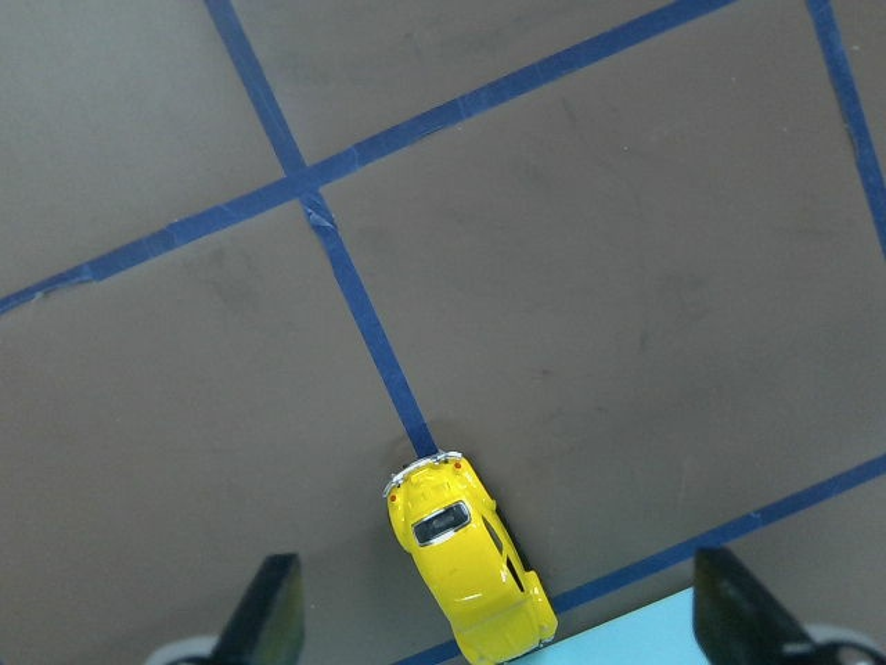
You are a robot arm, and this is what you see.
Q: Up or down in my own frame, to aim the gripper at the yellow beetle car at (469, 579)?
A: Down.
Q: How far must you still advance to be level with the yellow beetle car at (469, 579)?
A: Approximately 0.111 m.
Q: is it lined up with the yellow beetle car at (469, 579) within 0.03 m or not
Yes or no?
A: no
